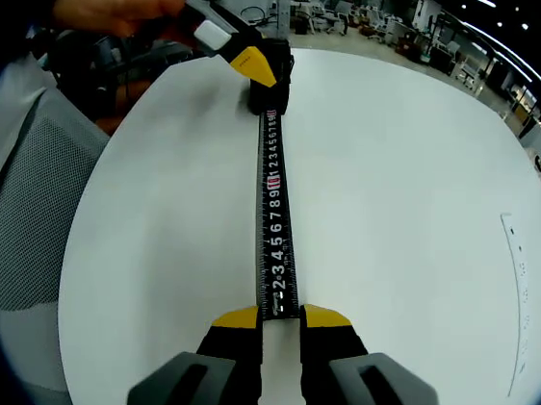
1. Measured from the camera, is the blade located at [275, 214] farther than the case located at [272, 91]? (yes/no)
no
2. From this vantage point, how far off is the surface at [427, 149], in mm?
Estimated at 203 millimeters.
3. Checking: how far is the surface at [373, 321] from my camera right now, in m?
0.116 meters, roughly.
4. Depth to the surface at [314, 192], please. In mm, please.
Around 172 millimeters.
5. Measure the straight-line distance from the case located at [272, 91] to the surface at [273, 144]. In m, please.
It comes to 0.069 meters.
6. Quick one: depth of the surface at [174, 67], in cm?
The depth is 36.1 centimeters.
